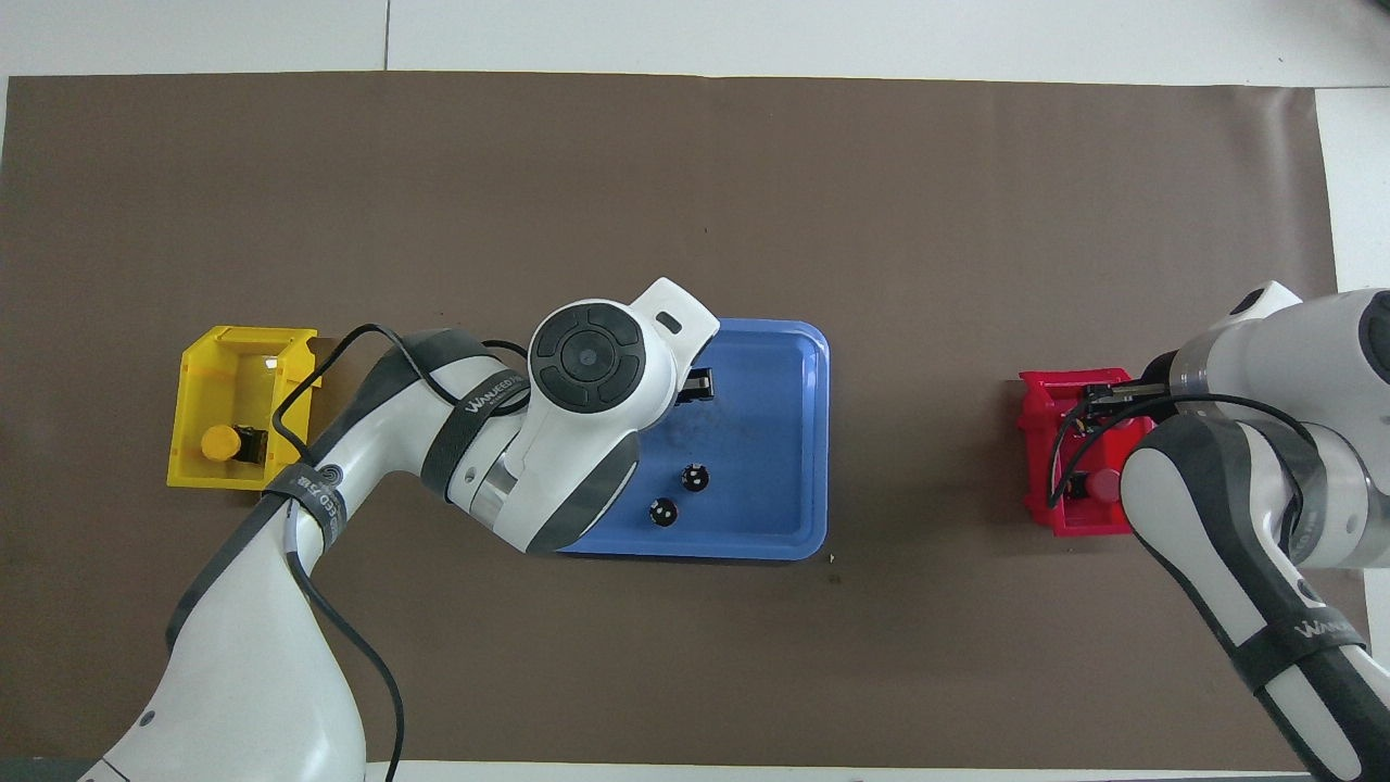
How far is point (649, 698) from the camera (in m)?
0.816
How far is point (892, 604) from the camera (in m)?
0.833
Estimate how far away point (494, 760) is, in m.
0.813
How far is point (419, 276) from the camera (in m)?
0.874
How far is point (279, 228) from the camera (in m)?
0.880
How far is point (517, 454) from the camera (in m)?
0.463
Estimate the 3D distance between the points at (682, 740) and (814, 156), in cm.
68.3
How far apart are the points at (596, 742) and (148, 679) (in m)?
0.497
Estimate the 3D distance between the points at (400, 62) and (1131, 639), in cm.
107.9
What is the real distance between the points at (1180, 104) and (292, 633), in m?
1.050
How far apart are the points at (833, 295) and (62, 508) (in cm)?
91.5
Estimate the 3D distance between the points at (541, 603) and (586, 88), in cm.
60.4
